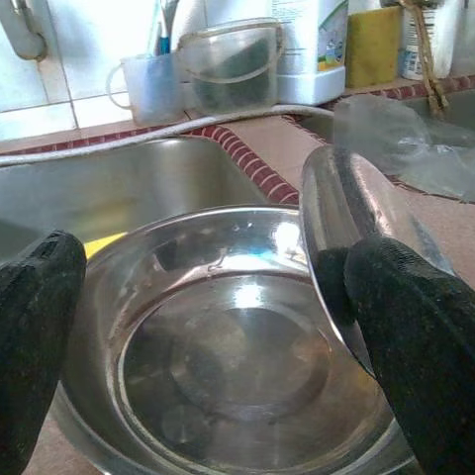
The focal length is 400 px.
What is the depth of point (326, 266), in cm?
10.8
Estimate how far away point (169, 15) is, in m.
0.44
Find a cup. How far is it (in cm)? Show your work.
Pixel: (151, 76)
Edges: (138, 55), (149, 124)
Size in pixels = √((149 − 138)² + (124 − 55)²) = 70 px
Real size ≈ 8.1 cm
Depth = focal length × real size / size in pixels = 400 × 8.1 / 70 = 46.3 cm
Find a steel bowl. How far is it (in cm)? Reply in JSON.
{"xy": [209, 365], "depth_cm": 16.4}
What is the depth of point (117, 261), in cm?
18.9
